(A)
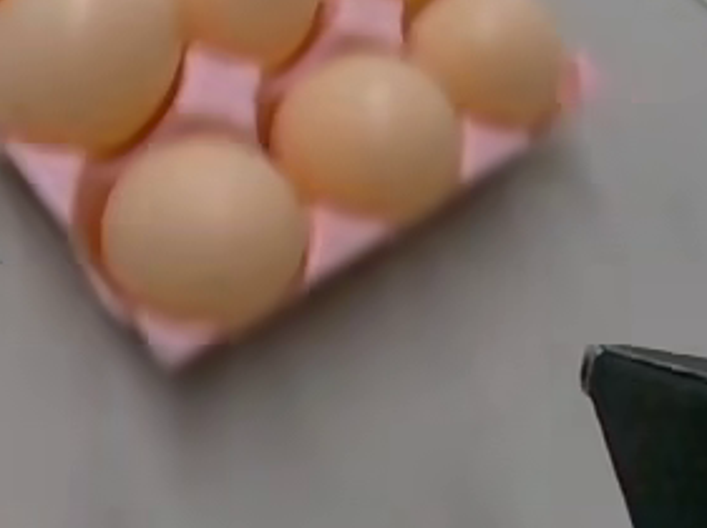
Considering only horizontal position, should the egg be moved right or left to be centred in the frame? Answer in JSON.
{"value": "right"}
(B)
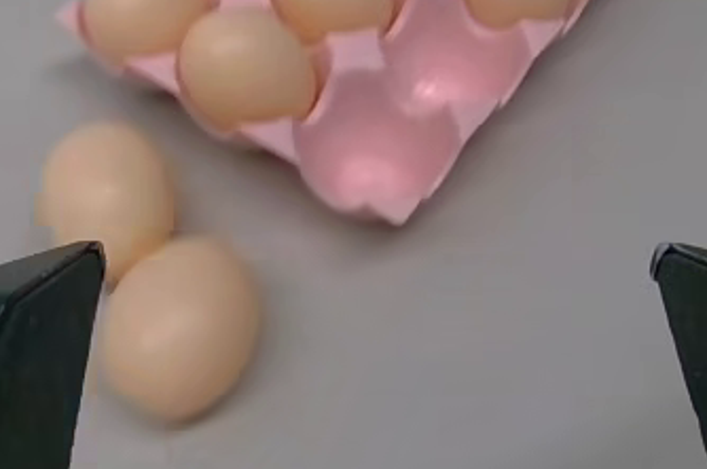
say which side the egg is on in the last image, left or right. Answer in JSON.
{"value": "left"}
